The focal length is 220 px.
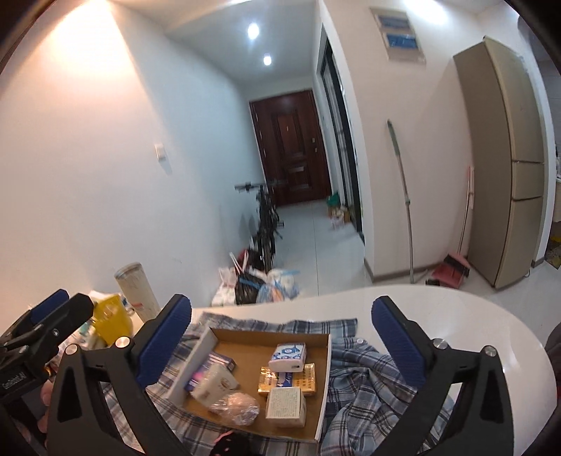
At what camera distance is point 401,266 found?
1494 millimetres

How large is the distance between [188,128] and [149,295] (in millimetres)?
1526

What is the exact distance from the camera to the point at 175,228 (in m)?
1.285

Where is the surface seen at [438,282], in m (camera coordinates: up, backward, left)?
(-0.363, -1.279, -1.203)

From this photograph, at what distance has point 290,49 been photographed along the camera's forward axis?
6.747ft

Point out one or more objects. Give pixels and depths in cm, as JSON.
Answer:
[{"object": "blue-and-white tissue pack", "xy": [288, 357], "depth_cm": 28.6}, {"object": "gold packet", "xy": [291, 382], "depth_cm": 27.0}, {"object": "plaid cloth", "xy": [368, 386], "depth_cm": 23.1}, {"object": "white table", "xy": [456, 316], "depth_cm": 30.7}, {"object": "cream carton", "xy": [286, 407], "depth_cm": 21.0}]

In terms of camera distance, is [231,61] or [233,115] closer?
[231,61]

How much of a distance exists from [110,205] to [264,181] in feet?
11.267

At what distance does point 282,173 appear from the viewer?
4043mm

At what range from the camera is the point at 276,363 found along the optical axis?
0.922 ft

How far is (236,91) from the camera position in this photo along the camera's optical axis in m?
2.893

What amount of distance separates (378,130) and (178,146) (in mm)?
1400

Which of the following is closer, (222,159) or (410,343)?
(410,343)

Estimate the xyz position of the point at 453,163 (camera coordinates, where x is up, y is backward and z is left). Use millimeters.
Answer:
(525, -1143, -1291)

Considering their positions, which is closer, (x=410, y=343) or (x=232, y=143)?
(x=410, y=343)

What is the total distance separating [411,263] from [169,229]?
5.624 ft

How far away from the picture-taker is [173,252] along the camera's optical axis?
1.233m

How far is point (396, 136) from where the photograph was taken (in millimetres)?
1166
